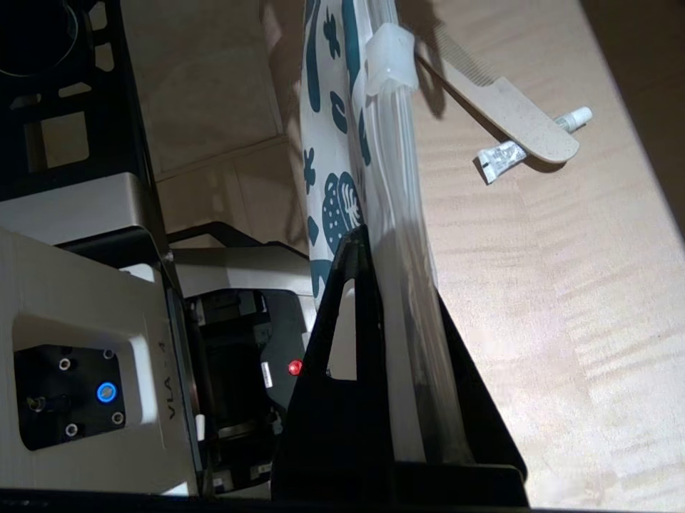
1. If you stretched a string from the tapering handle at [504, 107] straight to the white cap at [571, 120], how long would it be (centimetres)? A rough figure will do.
about 4 centimetres
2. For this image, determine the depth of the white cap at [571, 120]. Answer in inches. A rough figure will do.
about 10 inches
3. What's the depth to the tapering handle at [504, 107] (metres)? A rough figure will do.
about 0.27 metres
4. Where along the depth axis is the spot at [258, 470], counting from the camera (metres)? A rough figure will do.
about 0.78 metres
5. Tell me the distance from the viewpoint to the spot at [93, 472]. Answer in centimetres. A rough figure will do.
about 23 centimetres
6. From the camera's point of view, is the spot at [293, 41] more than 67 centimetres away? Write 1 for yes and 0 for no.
0
